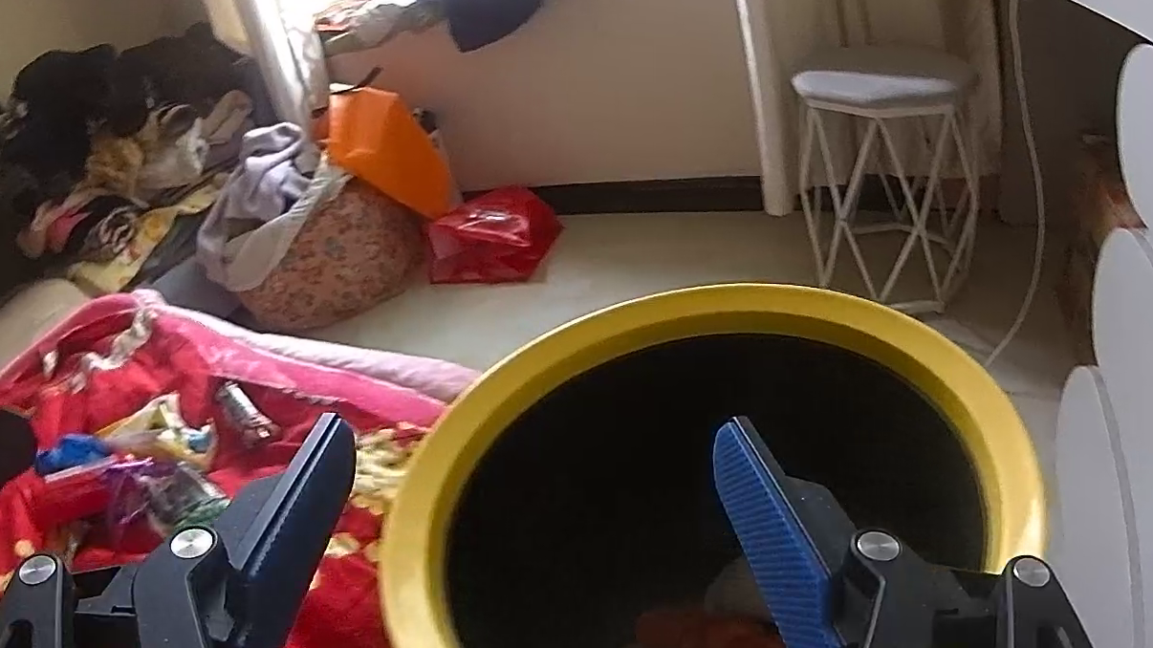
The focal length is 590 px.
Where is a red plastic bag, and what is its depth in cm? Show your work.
Pixel: (499, 237)
Edge pixels: (427, 238), (559, 231)
Span in the image = sqrt((559 - 427)**2 + (238 - 231)**2) = 132 px
Actual span ~ 35.1 cm
Distance from the camera = focal length * actual span / span in the image = 590 * 35.1 / 132 = 156.9 cm
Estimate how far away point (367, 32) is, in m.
1.619
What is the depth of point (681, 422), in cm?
31.9
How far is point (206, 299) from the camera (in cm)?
154.1
